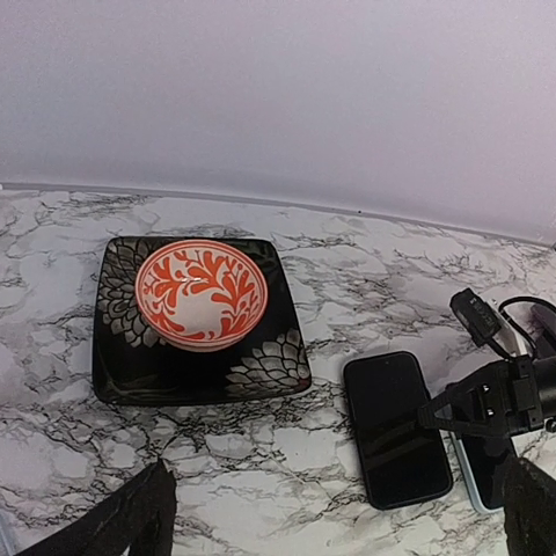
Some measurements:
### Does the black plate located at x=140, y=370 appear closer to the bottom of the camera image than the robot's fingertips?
No.

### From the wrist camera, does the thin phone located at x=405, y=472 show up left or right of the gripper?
Pretty sure it's right.

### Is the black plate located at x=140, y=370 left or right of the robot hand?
From what I can see, left.

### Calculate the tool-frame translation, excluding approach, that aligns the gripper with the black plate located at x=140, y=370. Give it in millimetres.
You'd move 169 mm left and 105 mm down.

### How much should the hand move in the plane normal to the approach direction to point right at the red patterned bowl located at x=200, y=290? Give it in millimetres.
Shift 131 mm left and 67 mm down.

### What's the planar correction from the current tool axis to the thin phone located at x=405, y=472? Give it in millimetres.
Move 62 mm right and 199 mm down.

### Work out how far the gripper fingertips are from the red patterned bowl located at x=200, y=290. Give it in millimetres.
roughly 303 mm

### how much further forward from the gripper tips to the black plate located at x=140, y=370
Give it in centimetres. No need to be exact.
18 cm from the fingertips.

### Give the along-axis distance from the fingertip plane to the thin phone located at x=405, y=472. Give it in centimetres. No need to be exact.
Estimated 16 cm.

